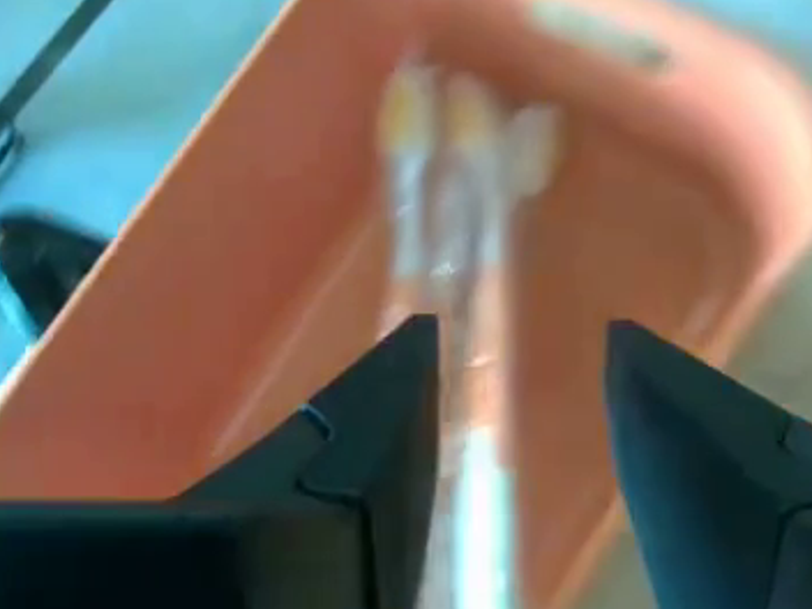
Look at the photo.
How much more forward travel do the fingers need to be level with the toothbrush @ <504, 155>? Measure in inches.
6
